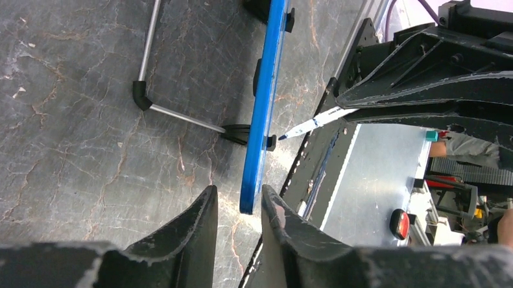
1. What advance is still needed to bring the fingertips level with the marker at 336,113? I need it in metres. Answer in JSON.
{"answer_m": 0.089}
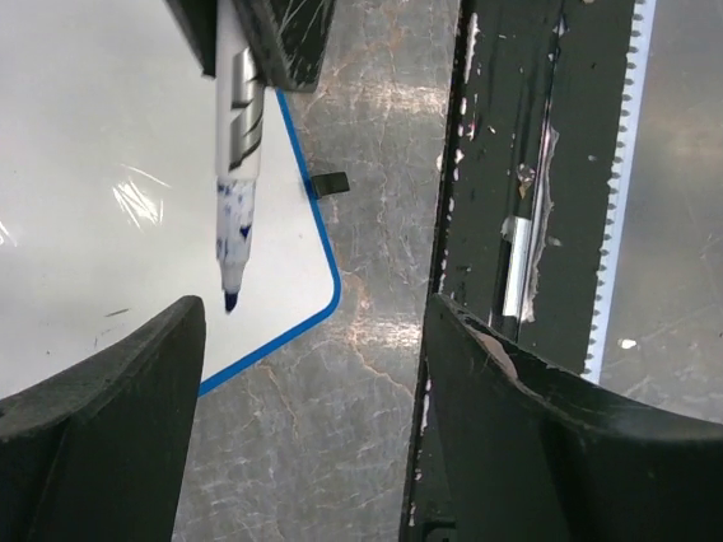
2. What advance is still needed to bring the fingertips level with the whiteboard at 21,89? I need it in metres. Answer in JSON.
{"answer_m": 0.114}
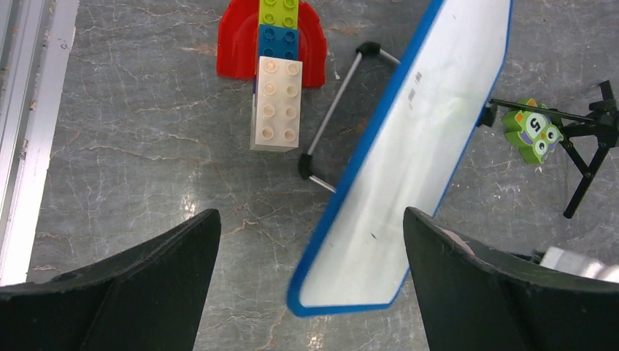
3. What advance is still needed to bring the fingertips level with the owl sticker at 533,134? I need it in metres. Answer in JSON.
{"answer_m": 0.189}
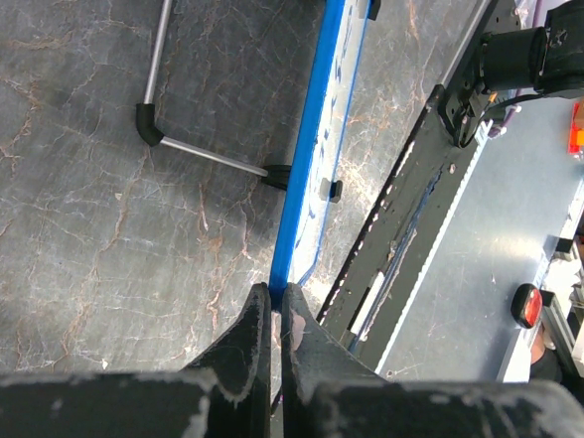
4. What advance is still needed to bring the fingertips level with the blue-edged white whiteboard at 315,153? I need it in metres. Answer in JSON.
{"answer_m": 0.031}
